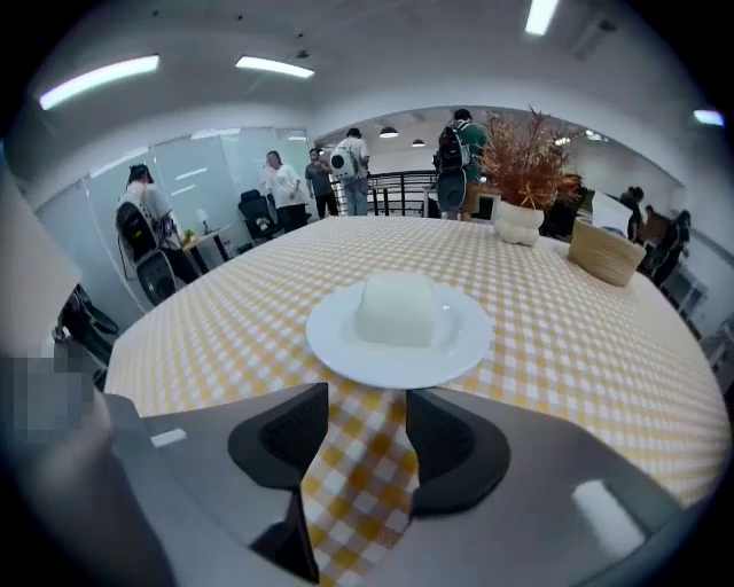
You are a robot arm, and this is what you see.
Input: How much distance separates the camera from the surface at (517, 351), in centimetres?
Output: roughly 12.4 centimetres
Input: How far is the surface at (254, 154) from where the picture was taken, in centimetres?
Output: roughly 218.2 centimetres
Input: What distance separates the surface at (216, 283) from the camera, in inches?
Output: roughly 12.2 inches
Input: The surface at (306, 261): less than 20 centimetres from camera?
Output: no
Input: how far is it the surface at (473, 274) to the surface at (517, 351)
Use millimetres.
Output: roughly 137 millimetres
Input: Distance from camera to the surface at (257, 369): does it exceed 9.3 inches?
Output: no
